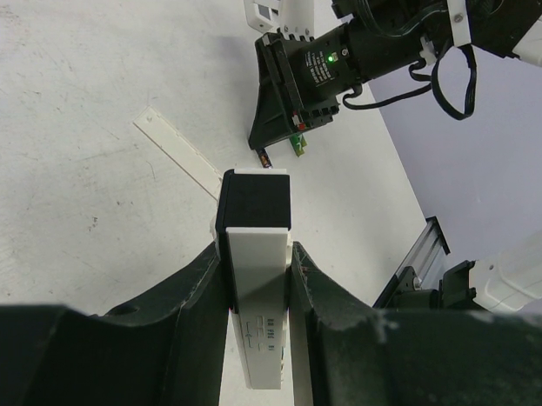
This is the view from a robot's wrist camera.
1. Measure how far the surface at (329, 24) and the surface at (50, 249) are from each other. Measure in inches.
24.6in or so.
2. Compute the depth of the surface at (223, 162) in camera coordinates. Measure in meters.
The surface at (223, 162) sits about 0.375m away.
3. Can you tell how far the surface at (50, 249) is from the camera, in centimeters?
That's 23.8cm.
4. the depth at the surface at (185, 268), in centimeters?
Estimated at 10.6cm.
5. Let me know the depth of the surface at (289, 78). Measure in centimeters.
Its depth is about 32.6cm.
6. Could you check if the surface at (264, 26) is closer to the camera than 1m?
yes
